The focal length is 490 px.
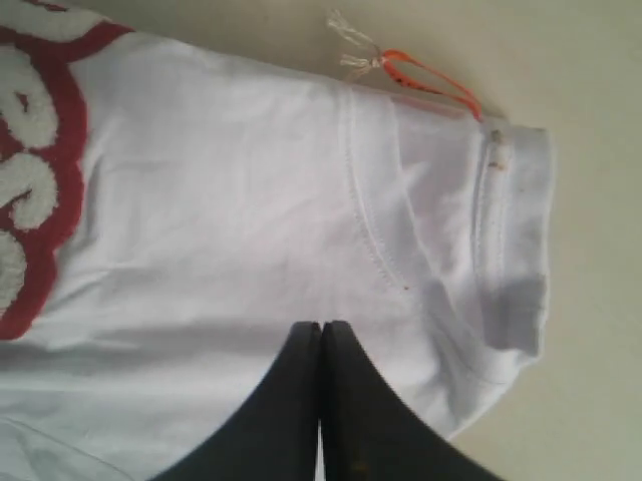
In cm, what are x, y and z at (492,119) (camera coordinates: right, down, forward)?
(7.8, -4.6, 22.6)

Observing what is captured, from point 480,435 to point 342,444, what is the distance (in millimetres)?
185

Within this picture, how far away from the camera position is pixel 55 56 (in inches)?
8.23

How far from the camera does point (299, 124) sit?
217 millimetres

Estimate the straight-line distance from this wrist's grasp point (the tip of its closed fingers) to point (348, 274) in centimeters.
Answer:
10.7

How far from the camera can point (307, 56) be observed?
8.88 inches

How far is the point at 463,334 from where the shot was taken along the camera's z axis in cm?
22.2

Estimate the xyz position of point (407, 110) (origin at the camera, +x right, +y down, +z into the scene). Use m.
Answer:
(0.040, -0.049, 0.222)

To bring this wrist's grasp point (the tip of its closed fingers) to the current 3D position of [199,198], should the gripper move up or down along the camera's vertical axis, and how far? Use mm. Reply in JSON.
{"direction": "up", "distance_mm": 41}

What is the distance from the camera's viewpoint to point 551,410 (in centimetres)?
22.7

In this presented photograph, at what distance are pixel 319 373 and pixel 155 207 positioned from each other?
0.140 meters

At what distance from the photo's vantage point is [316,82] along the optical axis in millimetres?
216

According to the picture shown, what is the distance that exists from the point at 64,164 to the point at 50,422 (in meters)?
0.110

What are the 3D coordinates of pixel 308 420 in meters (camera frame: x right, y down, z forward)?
(-0.002, 0.031, 0.076)

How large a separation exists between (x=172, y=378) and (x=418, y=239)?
0.404 ft

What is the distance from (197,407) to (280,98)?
13.9 centimetres

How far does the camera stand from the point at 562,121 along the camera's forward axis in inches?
9.06

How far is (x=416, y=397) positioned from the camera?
226 mm

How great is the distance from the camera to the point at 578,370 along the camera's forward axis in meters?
0.227

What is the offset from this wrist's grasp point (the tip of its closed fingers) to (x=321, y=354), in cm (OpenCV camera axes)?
(0.1, -0.5, -2.2)

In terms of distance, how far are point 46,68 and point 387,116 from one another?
0.146 metres

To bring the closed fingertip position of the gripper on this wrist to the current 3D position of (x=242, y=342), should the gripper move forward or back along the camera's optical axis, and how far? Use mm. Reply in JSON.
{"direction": "forward", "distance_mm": 98}
